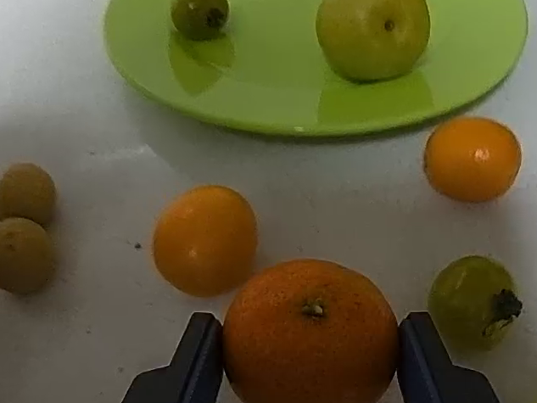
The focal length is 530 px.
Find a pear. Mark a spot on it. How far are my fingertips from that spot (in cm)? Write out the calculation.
Where the fingertips would meet: at (313, 329), depth ≈ 12.9 cm
Pear: at (372, 24), depth ≈ 19.8 cm
Ahead = object depth − fingertip depth = 19.8 − 12.9 = 6.9 cm
Right of the fingertips ≈ 2.4 cm
Down from the fingertips ≈ -9.9 cm
Distance = √(ahead² + right² + down²) = √(6.9² + 2.4² + (-9.9)²) = 12.3 cm
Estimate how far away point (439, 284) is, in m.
0.15
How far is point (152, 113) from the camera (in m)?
0.23
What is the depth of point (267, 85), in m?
0.23
